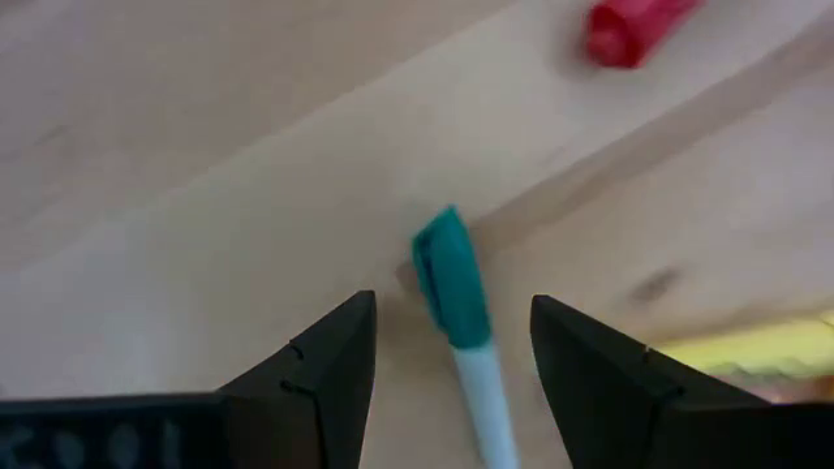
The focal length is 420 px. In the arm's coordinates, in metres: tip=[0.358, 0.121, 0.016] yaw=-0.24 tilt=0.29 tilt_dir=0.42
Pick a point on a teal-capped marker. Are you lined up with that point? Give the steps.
Teal-capped marker: at (451, 298)
Spot straight below the gripper: (459, 311)
Gap right in the picture ≈ -0.003 m
Gap up in the picture ≈ 0.004 m
Picture right, in the arm's axes = (cos(yaw), sin(yaw)) = (cos(-0.24), sin(-0.24)) = (0.971, -0.238)
Picture up, in the arm's axes = (-sin(yaw), cos(yaw)) = (0.238, 0.971)
Move = gap right * picture right + gap up * picture up = -0.003 * (0.971, -0.238) + 0.004 * (0.238, 0.971) = (-0.002, 0.005) m
New position = tip + move = (0.358, 0.121) + (-0.002, 0.005) = (0.356, 0.126) m
Length of the move = sqrt((-0.002)^2 + 0.005^2) = 0.005 m
Lined up (within 0.02 m)? 0.005 < 0.02, so yes
